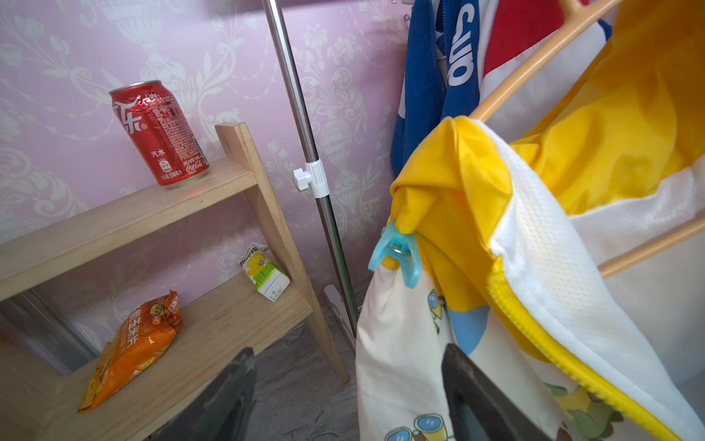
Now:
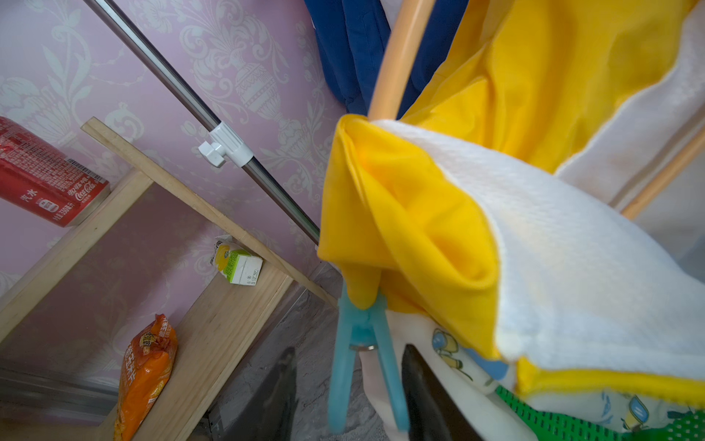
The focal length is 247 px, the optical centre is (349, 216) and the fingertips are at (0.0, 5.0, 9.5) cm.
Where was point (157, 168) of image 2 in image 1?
[264, 175]
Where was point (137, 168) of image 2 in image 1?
[251, 169]
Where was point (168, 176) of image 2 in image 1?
[267, 184]
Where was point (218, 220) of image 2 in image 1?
[284, 233]
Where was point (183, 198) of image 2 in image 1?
[269, 205]
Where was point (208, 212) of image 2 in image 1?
[280, 224]
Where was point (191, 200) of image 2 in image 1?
[274, 209]
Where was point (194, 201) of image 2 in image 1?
[275, 211]
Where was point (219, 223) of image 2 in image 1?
[283, 236]
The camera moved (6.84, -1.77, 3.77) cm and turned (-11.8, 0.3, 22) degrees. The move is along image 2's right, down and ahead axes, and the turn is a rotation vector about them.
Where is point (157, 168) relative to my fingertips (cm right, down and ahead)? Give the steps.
Same point in image 1: (264, 175)
Lens distortion: small
Corrected for the turn = (264, 175) rotated by (11.8, -0.3, -22) degrees = (239, 159)
Parallax in x = 239 - 157 = 82 px
Pixels from centre = 239 - 349 = -110 px
Depth = (focal length × move right - pixels from centre × move ahead) / parallax = (247 × 6.84 - (-110) × 3.77) / 82 = (1689.48 - (-414.7)) / 82 = 2104.18 / 82 = 25.7 cm
Right of the camera ≈ -20.0 cm
Down from the camera ≈ -4.7 cm
Offset = (right, down, depth) - fingertips = (-20.0, -4.7, 25.7) - (0.0, 5.0, 9.5) = (-20.0, -9.7, 16.2) cm
Would closing now pinch that exact spot? no
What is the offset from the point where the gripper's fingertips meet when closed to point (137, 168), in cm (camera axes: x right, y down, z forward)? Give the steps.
Same point in image 1: (251, 169)
Lens distortion: small
Corrected for the turn = (251, 169) rotated by (11.8, -0.3, -22) degrees = (224, 158)
Parallax in x = 224 - 137 = 87 px
Pixels from centre = 224 - 349 = -125 px
Depth = (focal length × move right - pixels from centre × move ahead) / parallax = (247 × 6.84 - (-125) × 3.77) / 87 = (1689.48 - (-471.25)) / 87 = 2160.73 / 87 = 24.8 cm
Right of the camera ≈ -21.4 cm
Down from the camera ≈ -4.6 cm
Offset = (right, down, depth) - fingertips = (-21.4, -4.6, 24.8) - (0.0, 5.0, 9.5) = (-21.4, -9.6, 15.3) cm
Would closing now pinch that exact spot? no
